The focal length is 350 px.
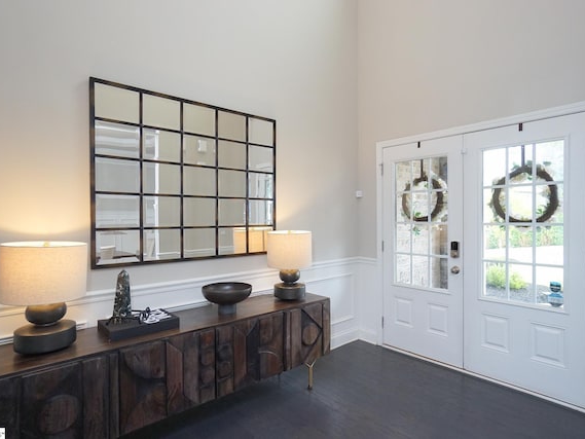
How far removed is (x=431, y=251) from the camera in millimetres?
3332

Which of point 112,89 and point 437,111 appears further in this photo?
point 437,111

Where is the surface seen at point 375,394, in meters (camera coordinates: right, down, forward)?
(0.66, 1.38, 2.73)

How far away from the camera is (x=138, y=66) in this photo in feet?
7.94

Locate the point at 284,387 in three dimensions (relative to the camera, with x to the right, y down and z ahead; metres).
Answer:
(-0.07, 1.39, 2.88)

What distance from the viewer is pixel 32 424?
163 cm

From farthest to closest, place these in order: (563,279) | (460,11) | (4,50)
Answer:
1. (460,11)
2. (563,279)
3. (4,50)

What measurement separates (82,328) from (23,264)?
2.16 ft

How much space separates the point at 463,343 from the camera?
311 centimetres

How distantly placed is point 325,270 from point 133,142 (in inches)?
85.8

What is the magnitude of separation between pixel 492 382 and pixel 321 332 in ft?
4.95

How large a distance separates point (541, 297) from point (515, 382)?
0.74 metres

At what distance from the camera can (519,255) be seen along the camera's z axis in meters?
2.79

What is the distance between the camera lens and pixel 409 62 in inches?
137

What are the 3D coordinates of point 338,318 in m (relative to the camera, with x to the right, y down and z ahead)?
(0.51, 1.07, 3.76)

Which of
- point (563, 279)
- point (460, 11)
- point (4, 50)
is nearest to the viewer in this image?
point (4, 50)

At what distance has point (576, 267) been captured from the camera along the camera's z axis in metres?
2.51

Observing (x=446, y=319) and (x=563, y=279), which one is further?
(x=446, y=319)

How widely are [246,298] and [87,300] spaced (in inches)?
40.5

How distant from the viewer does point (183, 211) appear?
2603mm

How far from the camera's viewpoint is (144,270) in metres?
2.46

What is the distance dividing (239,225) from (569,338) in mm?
2675

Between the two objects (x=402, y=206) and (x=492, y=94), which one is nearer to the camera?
(x=492, y=94)
